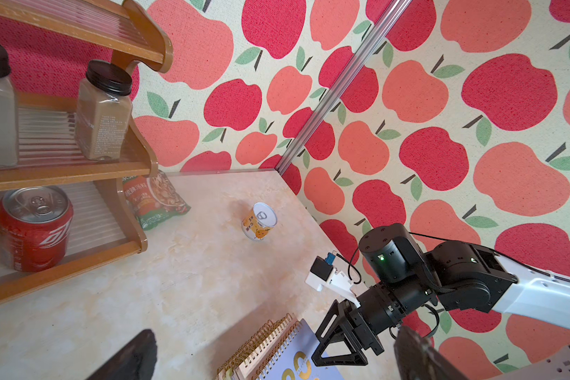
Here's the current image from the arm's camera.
Reading the scene left to right like a line of text, which comes first, the small yellow can at column 260, row 220 or the red can at column 34, row 212?
A: the red can
B: the small yellow can
A

Stretching a string straight from the camera to each, which of the small yellow can at column 260, row 220 or the red can at column 34, row 212 needs more string?
A: the red can
B: the small yellow can
B

If the rule is 'grab the small yellow can at column 260, row 220 unless it is closer to the camera than the red can at column 34, row 212', should the small yellow can at column 260, row 220 be grabbed?
A: no
B: yes
B

Starting from the centre of the picture, which direction leads away from the red can at column 34, row 212, left or right?
A: left
B: right
B

